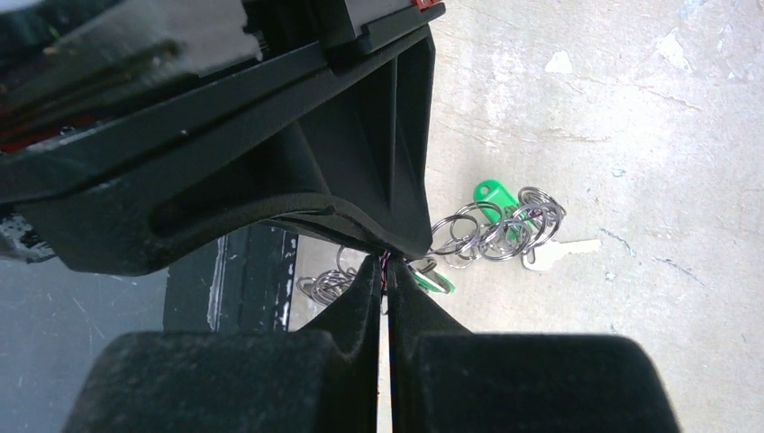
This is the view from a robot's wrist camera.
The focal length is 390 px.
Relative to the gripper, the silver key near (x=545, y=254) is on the right.
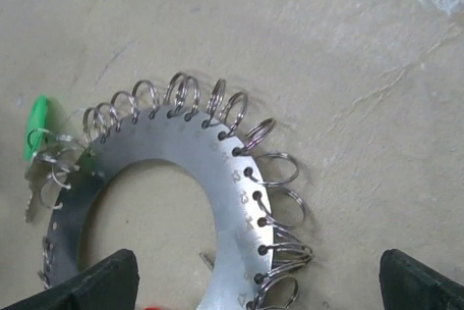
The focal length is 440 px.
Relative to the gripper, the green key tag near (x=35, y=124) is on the left.
